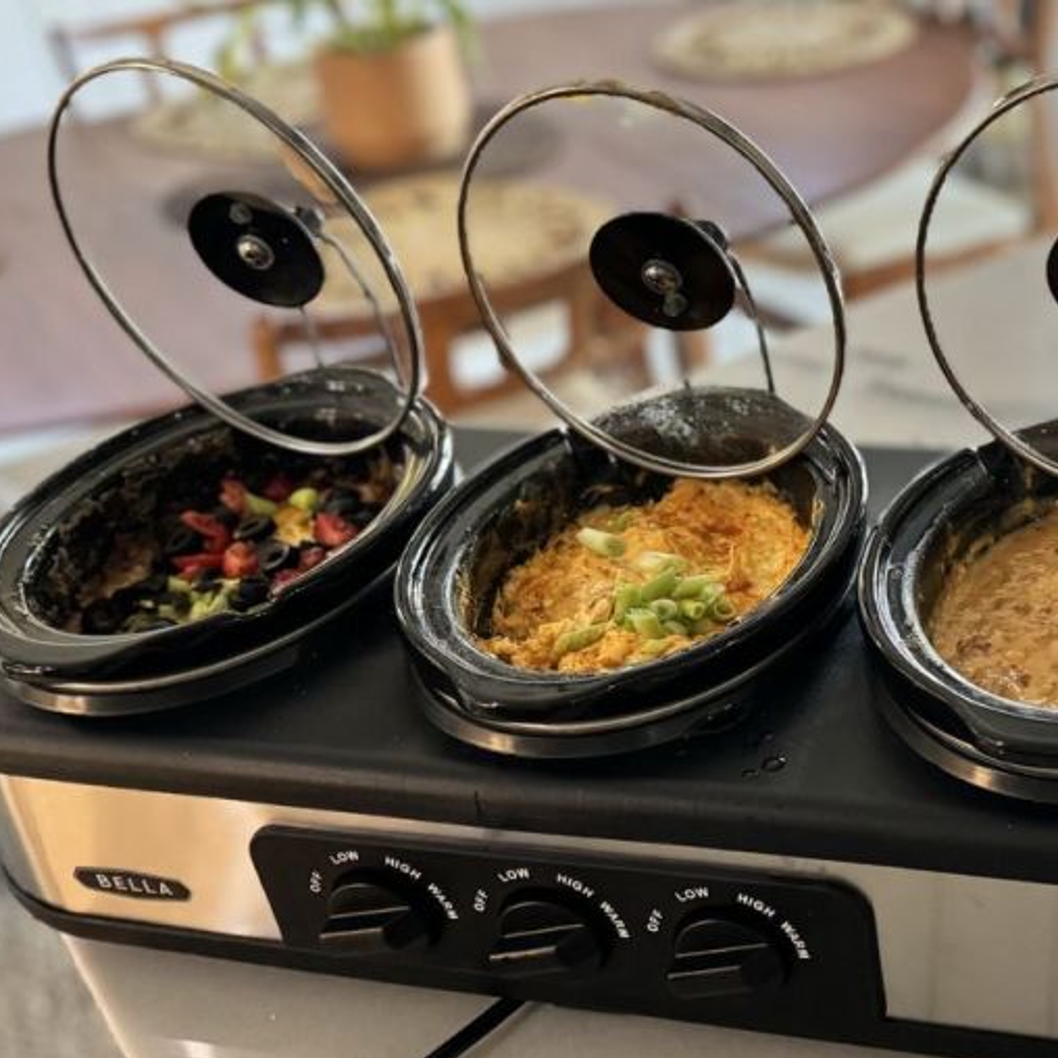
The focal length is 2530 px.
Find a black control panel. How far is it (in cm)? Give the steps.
Pixel: (577, 927)
Endpoints: (265, 884), (877, 965)
Size in the image = √((877 - 265)² + (965 - 884)²) = 617 px
True size ≈ 26.1 cm
Depth = focal length × true size / size in the image = 2530 × 26.1 / 617 = 107.0 cm
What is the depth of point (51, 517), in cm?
121.6
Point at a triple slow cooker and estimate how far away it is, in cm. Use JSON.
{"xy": [790, 763], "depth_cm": 103.0}
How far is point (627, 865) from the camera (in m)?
1.042
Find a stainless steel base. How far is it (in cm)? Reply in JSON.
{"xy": [921, 917], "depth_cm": 101.9}
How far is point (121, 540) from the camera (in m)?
1.248
